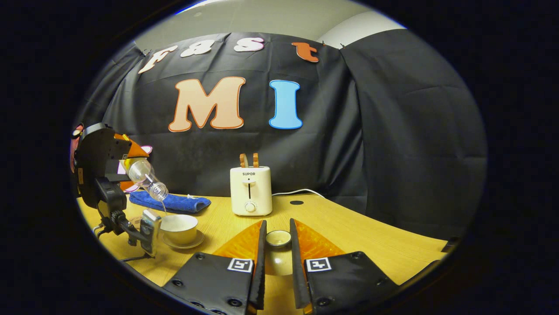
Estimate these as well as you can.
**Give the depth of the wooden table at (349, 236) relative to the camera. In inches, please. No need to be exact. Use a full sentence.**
From where the picture was taken, the wooden table at (349, 236) is about 10 in away.

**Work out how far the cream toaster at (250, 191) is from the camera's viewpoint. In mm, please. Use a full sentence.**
The camera is separated from the cream toaster at (250, 191) by 430 mm.

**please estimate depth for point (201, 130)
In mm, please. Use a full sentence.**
Point (201, 130) has a depth from the camera of 603 mm.

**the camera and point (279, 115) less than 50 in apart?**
yes

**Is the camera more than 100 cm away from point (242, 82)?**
no

